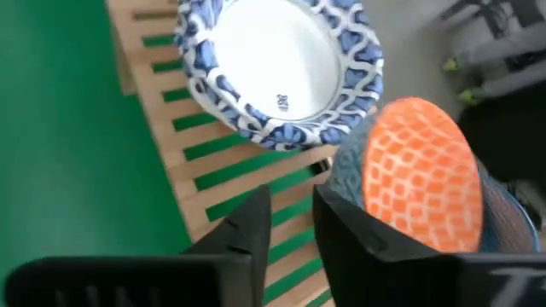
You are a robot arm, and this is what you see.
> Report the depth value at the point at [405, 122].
18.0cm
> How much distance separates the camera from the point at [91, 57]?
38.5cm
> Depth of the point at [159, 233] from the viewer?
36.3cm
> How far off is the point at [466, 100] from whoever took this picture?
231.4cm
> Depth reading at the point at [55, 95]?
35.5cm
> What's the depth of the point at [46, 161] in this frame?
33.3cm
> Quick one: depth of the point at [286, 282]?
24.6cm
